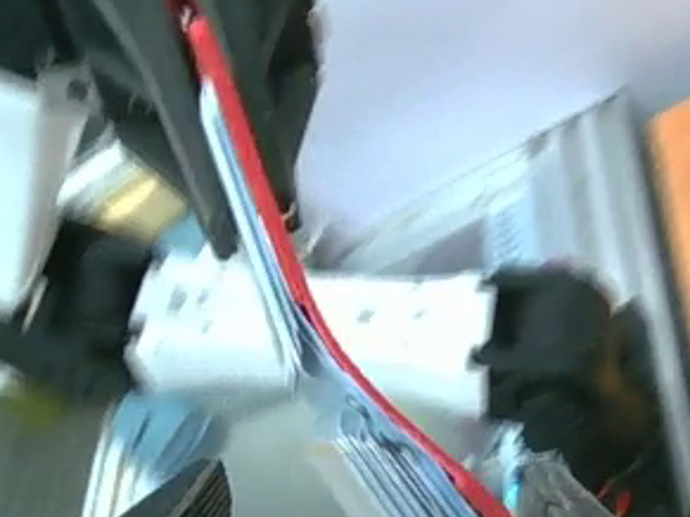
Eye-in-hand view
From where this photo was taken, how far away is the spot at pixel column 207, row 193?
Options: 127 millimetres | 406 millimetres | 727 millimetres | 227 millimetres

227 millimetres

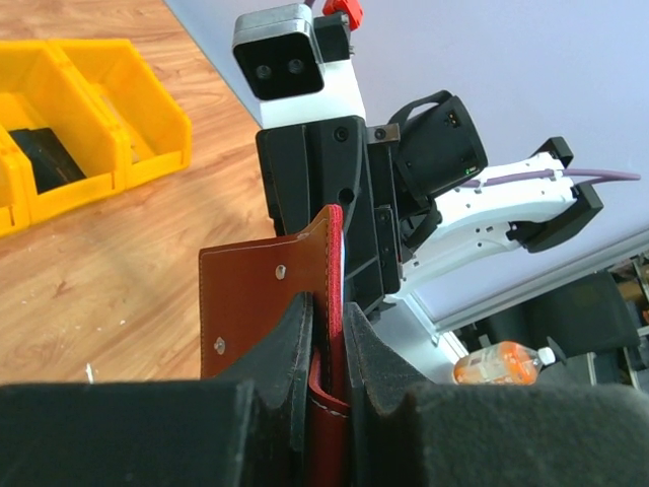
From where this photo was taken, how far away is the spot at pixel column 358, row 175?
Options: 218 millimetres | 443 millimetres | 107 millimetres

218 millimetres

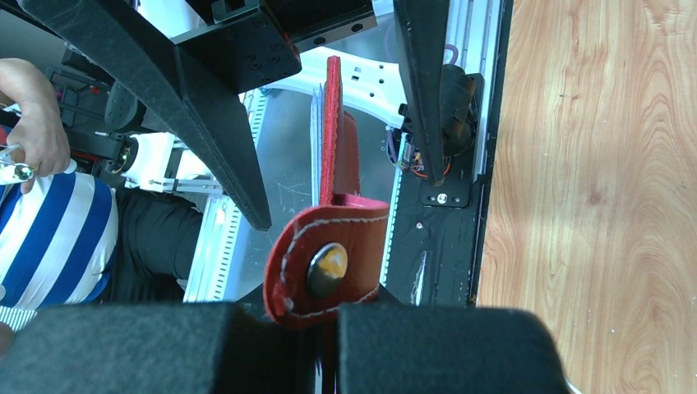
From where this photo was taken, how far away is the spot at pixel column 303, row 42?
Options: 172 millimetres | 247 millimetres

172 millimetres

